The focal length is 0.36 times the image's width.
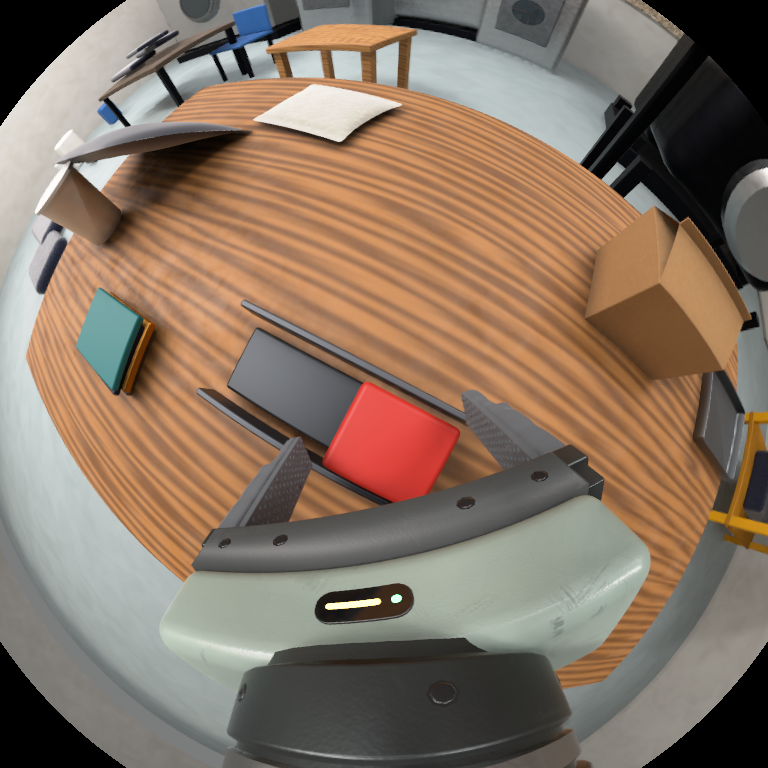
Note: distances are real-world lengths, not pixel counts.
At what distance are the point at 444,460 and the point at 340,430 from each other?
76 millimetres

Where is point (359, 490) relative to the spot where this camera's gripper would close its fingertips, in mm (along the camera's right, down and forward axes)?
(-20, 54, 31)

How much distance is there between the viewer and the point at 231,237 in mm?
292

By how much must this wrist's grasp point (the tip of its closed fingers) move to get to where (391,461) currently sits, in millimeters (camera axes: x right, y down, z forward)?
(5, 22, 5)

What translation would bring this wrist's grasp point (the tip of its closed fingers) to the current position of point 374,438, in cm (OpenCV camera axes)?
(-0.6, 0.6, 0.7)

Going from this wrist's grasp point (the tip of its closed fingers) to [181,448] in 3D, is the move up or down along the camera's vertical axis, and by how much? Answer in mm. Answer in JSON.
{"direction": "down", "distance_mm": 46}

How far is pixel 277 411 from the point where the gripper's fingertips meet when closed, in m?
0.12

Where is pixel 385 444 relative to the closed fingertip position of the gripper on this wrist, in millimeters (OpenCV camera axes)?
(1, 10, 6)

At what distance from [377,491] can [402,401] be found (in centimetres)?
6.6

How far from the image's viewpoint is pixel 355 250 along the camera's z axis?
0.947 feet

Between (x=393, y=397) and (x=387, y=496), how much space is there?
0.232 feet

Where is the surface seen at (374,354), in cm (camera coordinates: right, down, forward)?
(-1.0, -3.0, 27.9)

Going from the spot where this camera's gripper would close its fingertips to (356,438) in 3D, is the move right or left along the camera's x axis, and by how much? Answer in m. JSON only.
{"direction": "left", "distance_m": 0.019}

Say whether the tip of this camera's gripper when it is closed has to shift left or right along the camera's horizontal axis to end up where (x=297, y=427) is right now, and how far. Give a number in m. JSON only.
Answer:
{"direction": "left", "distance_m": 0.080}

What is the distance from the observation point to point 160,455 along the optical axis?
26.8 cm

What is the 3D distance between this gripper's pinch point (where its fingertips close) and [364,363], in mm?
64

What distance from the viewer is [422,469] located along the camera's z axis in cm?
18.8

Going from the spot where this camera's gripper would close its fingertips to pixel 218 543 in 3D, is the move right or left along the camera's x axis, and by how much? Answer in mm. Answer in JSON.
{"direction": "left", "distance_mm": 51}

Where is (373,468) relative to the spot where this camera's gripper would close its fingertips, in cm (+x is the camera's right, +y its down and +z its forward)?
(-0.7, 2.7, 0.5)

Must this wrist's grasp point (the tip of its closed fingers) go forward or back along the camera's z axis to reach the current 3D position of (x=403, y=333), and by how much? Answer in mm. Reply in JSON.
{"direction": "forward", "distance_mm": 98}
